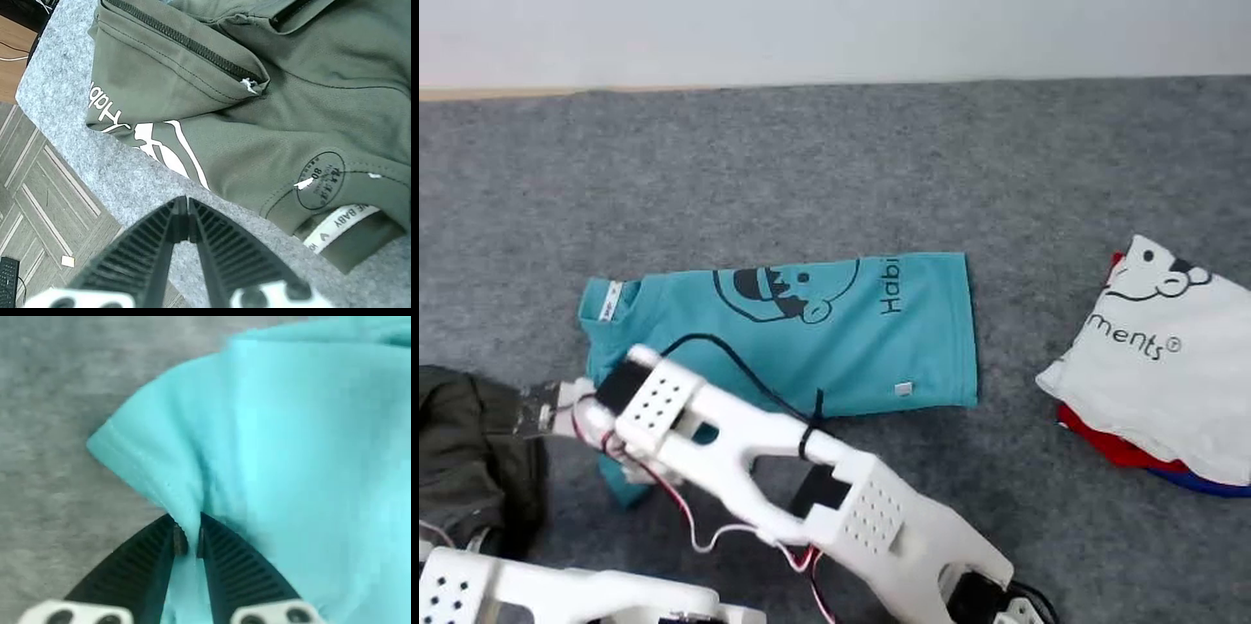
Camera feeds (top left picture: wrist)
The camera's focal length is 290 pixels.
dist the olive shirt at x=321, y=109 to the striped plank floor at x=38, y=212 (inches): 55.7
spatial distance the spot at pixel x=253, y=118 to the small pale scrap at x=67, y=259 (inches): 48.8
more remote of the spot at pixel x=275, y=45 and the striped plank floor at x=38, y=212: striped plank floor at x=38, y=212
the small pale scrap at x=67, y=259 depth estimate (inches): 46.8
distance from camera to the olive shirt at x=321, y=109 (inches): 7.0
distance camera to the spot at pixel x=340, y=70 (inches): 6.9
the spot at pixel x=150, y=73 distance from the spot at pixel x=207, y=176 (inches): 3.4
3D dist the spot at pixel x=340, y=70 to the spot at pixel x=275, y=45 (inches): 1.7
